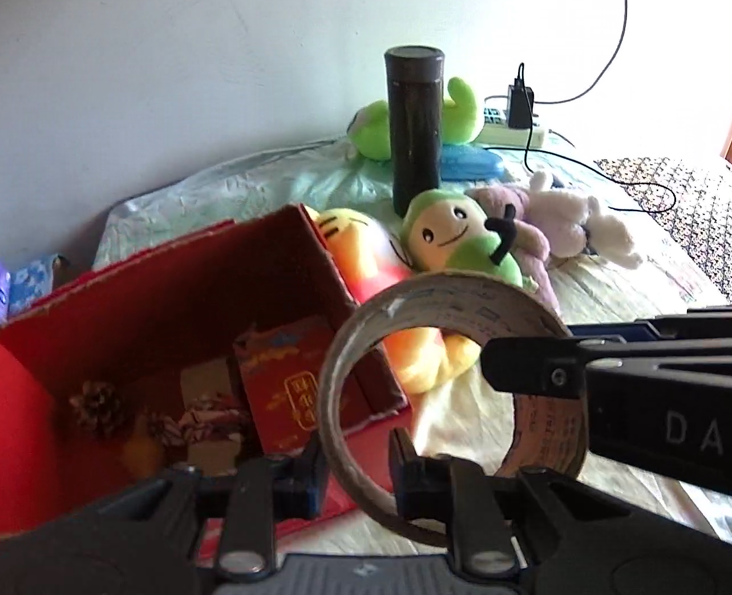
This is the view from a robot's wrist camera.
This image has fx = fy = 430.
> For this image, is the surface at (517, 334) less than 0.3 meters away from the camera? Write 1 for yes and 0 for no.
1
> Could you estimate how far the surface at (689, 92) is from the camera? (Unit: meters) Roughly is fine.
0.79
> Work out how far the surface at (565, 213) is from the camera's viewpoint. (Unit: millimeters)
388
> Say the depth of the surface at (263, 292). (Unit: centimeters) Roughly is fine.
36
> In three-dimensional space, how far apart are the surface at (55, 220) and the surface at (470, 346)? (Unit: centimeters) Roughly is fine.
70
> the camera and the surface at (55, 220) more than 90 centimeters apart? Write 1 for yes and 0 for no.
0
